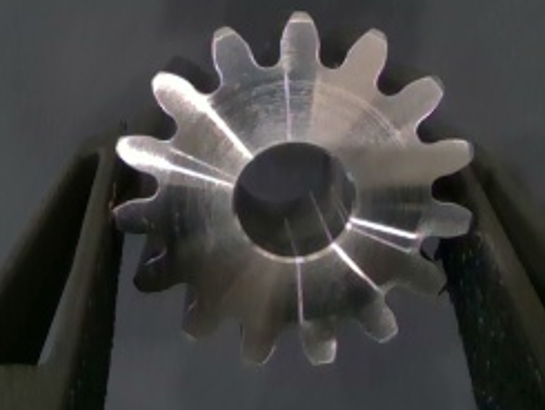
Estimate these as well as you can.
1. Distance, the surface at (343, 266) to the surface at (199, 284), in centimeters?
2.1
2. The surface at (223, 157) from the surface at (185, 130), distance, in centimeters?
0.6
3. distance camera the surface at (199, 284)
(in centimeters)
10.3
